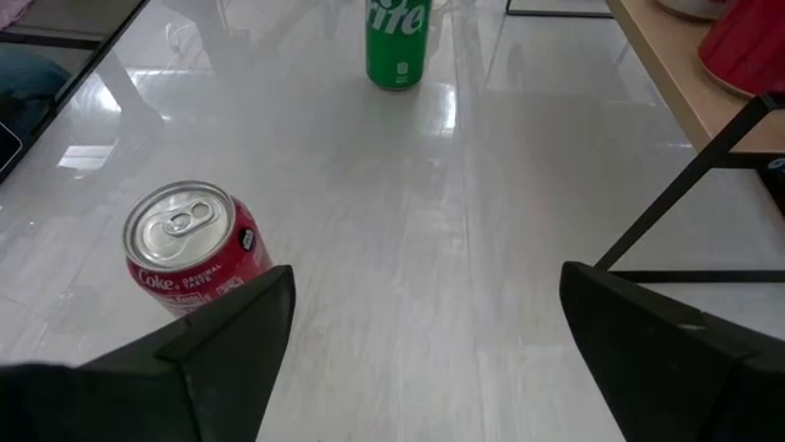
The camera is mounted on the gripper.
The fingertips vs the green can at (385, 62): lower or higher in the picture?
The fingertips are lower in the picture.

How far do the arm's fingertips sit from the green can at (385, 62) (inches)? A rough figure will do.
15 inches.

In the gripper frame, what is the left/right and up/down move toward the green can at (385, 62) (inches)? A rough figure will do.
Shift 1 inch left and 3 inches up.

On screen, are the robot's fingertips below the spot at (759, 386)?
No.

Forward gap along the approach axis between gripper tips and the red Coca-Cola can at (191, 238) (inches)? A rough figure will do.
Around 3 inches forward.

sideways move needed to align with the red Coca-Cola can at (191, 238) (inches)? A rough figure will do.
Looks like 4 inches left.

